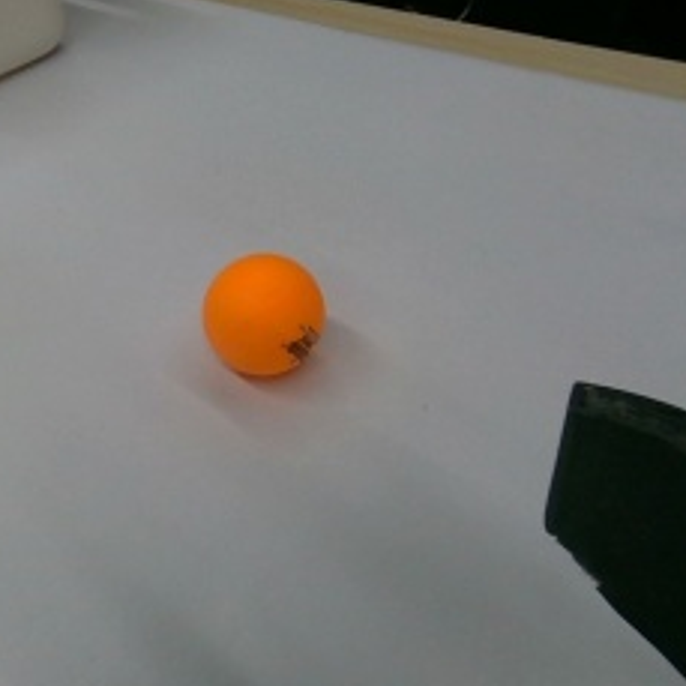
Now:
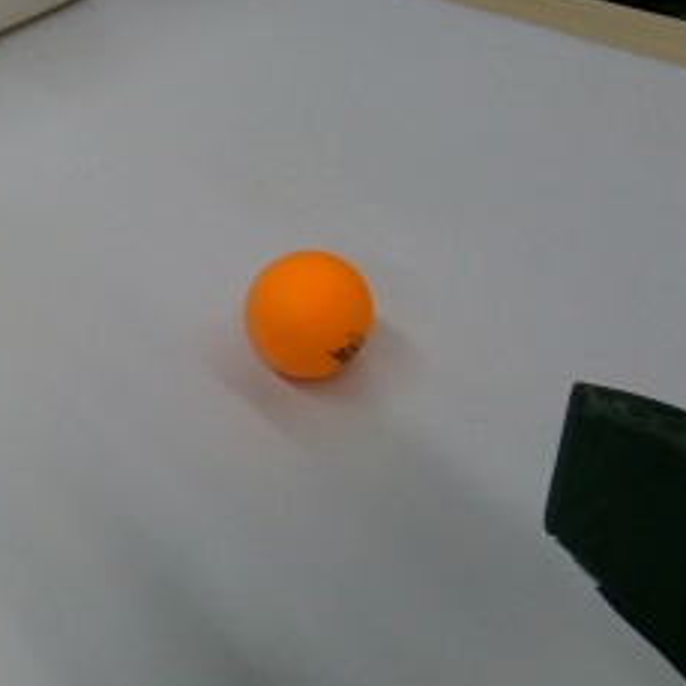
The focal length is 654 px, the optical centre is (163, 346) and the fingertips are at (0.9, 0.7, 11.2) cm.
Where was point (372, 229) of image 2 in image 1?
[327, 240]
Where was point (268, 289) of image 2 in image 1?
[222, 290]
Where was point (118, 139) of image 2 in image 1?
[87, 174]
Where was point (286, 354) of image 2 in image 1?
[242, 353]
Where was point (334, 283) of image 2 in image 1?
[284, 281]
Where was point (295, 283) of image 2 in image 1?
[247, 282]
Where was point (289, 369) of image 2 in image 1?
[247, 368]
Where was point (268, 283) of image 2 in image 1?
[222, 285]
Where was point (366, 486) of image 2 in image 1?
[329, 477]
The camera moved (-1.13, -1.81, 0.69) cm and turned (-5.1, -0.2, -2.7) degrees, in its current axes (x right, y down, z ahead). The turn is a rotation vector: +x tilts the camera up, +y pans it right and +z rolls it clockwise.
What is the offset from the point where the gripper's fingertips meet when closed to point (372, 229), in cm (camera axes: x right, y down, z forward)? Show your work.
Match in image 1: (327, 240)
Lens distortion: small
With the camera's turn undone = (327, 240) rotated by (5.1, 0.2, 2.7) degrees = (339, 187)
Disparity in y = 187 - 229 = -42 px
Pixels from centre = 187 - 346 = -159 px
Depth = (focal length * move down - pixels from centre * move ahead) / disparity = (654 * (-1.81) - (-159) * 0.69) / (-42) = (-1183.74 - (-109.71)) / (-42) = -1074.03 / (-42) = 25.6 cm
Right of the camera = (x - centre x) * depth / focal length = (372 - 163) * 25.6 / 654 = 8.2 cm
Down from the camera = (y - centre y) * depth / focal length = (229 - 346) * 25.6 / 654 = -4.6 cm
From the fingertips = (right, down, depth) - fingertips = (8.2, -4.6, 25.6) - (0.9, 0.7, 11.2) = (7.3, -5.3, 14.4) cm
Is that point where the fingertips would close? no
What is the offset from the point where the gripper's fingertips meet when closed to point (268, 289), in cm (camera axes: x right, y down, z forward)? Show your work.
Match in image 1: (222, 290)
Lens distortion: small
With the camera's turn undone = (222, 290) rotated by (5.1, 0.2, 2.7) degrees = (229, 234)
Disparity in y = 234 - 289 = -55 px
Pixels from centre = 234 - 346 = -112 px
Depth = (focal length * move down - pixels from centre * move ahead) / disparity = (654 * (-1.81) - (-112) * 0.69) / (-55) = (-1183.74 - (-77.28)) / (-55) = -1106.46 / (-55) = 20.1 cm
Right of the camera = (x - centre x) * depth / focal length = (268 - 163) * 20.1 / 654 = 3.2 cm
Down from the camera = (y - centre y) * depth / focal length = (289 - 346) * 20.1 / 654 = -1.8 cm
From the fingertips = (right, down, depth) - fingertips = (3.2, -1.8, 20.1) - (0.9, 0.7, 11.2) = (2.3, -2.5, 8.9) cm
Is that point where the fingertips would close? no
